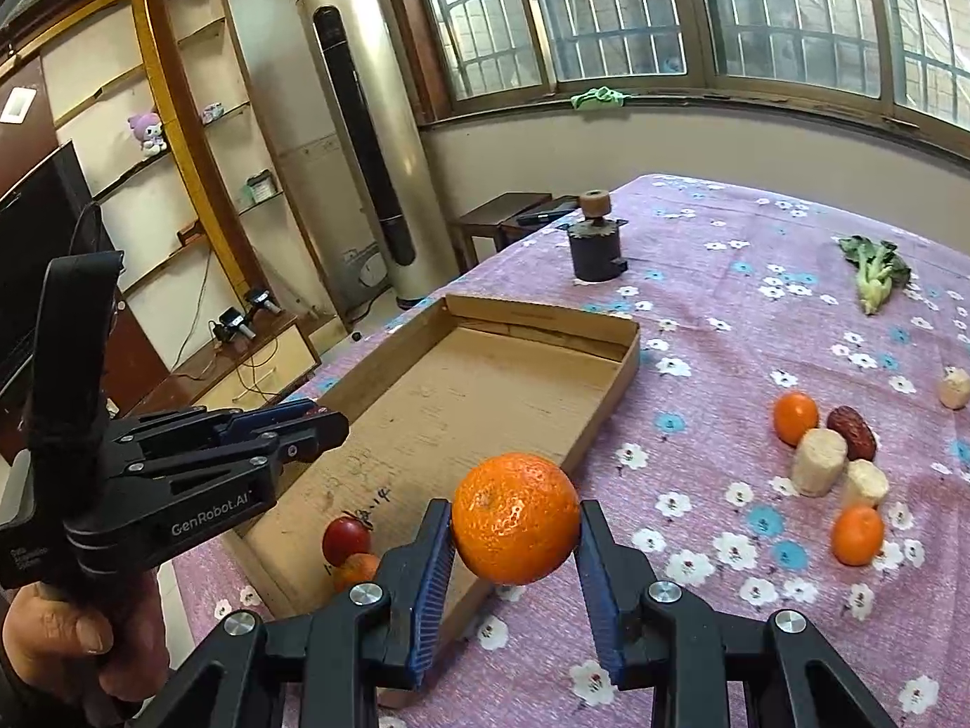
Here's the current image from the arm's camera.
**Question:** How wide does the small orange at (517, 517) measure (m)? Leave out the unit.
**Answer:** 0.032

**Question:** Tell me the distance between the small orange at (517, 517) and the green leafy vegetable at (869, 263). In m, please. Leave out the unit.
**Answer:** 0.514

**Question:** distance from camera to the cherry tomato at (345, 536) (m)? Leave out the unit.
**Answer:** 0.237

**Question:** How far into the scene is the green leafy vegetable at (869, 263), counting from the camera (m)? Leave out the unit.
**Answer:** 0.351

**Question:** What's the camera depth reading for the smaller orange fruit at (794, 412) (m)? Leave out the unit.
**Answer:** 0.233

